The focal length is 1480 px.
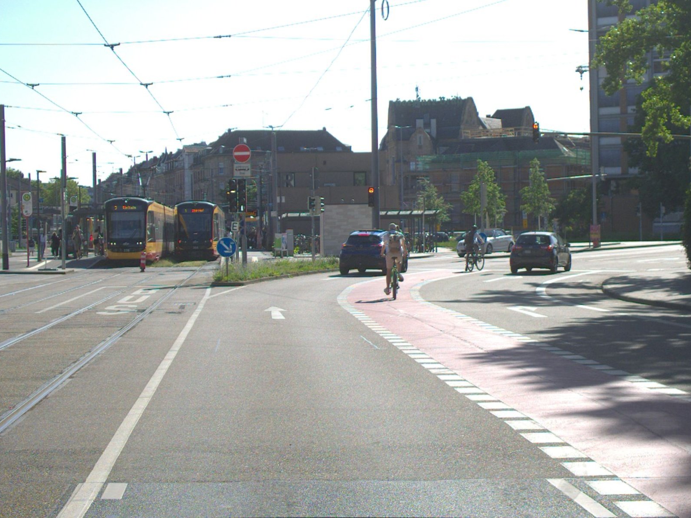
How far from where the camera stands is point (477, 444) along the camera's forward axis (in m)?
10.9

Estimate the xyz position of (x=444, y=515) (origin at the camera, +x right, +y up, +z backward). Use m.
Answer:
(0.55, -1.41, -8.23)

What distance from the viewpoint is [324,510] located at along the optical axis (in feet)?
27.4

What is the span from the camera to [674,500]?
8.61 metres

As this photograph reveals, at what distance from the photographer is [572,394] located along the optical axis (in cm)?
1438

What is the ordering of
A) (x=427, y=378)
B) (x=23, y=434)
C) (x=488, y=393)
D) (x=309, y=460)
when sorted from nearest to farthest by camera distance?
(x=309, y=460), (x=23, y=434), (x=488, y=393), (x=427, y=378)

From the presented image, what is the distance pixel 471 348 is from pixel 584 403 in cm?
685

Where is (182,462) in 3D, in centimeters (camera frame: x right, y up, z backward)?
(-113, -140, -1028)

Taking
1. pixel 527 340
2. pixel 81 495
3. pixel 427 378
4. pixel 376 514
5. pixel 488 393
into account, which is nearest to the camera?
pixel 376 514

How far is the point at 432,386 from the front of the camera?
49.9 feet

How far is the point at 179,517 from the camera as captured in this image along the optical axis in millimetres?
8086

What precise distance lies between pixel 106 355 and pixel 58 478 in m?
10.2

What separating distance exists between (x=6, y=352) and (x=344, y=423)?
937cm

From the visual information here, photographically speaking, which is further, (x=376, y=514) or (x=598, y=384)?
(x=598, y=384)

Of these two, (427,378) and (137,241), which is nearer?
(427,378)

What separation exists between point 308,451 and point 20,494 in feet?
7.72

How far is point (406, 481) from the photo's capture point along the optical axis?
931cm

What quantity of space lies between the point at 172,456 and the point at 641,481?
327 cm

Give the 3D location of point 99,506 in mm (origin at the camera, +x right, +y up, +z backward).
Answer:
(-1412, -1414, -8500)

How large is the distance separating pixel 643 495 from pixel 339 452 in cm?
252

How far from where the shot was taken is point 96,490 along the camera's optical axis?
9.03m

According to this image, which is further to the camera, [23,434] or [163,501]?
[23,434]

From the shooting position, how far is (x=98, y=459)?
10236mm
